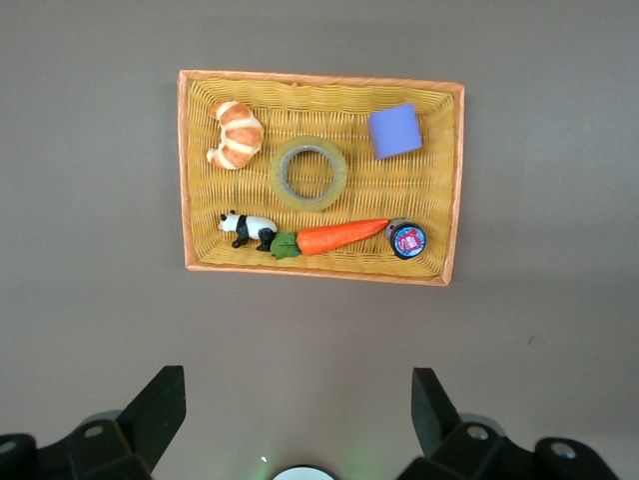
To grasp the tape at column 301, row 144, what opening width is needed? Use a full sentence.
The breadth of the tape at column 301, row 144 is about 11.2 centimetres.
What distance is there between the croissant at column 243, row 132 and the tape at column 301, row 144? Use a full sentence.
The estimated distance from the tape at column 301, row 144 to the croissant at column 243, row 132 is 8.5 centimetres.
